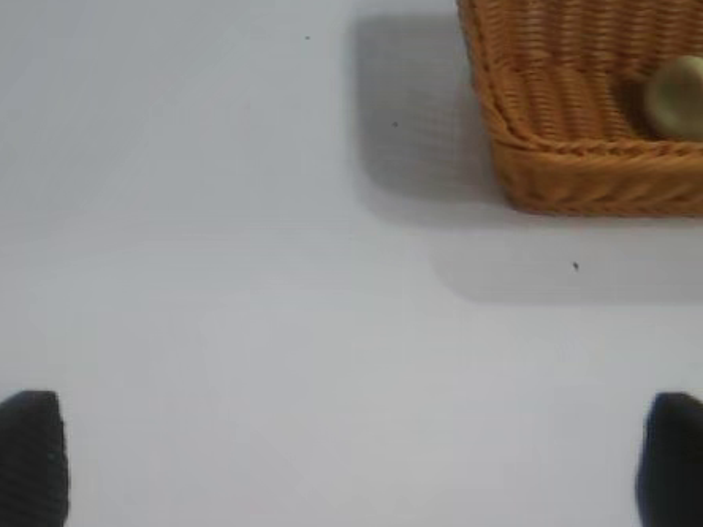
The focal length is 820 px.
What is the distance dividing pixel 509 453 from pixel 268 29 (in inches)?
12.52

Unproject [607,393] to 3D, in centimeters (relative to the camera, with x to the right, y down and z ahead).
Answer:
(11.9, 6.0, 38.0)

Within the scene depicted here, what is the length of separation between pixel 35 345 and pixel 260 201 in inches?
5.31

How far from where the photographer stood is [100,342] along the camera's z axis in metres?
0.389

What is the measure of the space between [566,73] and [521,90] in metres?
0.033

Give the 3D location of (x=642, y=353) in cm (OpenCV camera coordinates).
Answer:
(14.0, 4.3, 39.3)

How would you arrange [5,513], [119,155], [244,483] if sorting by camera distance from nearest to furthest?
1. [5,513]
2. [244,483]
3. [119,155]

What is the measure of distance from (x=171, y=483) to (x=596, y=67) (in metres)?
0.354

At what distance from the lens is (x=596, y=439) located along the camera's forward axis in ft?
1.202

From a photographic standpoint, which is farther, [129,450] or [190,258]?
[190,258]

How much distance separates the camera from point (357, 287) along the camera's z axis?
41.3cm

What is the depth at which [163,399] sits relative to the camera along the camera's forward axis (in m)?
0.372

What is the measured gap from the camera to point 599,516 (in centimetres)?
34.5

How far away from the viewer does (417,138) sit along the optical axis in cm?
47.7

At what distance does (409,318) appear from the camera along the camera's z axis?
0.401 meters

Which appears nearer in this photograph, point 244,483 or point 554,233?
point 244,483

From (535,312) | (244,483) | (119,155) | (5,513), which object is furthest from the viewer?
(119,155)

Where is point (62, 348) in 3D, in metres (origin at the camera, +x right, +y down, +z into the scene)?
(-0.136, 0.040, 0.387)

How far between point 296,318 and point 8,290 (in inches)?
5.62

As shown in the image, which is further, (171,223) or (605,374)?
(171,223)

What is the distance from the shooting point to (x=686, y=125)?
1.474ft

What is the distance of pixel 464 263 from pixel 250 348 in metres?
0.119

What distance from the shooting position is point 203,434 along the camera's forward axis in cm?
36.3
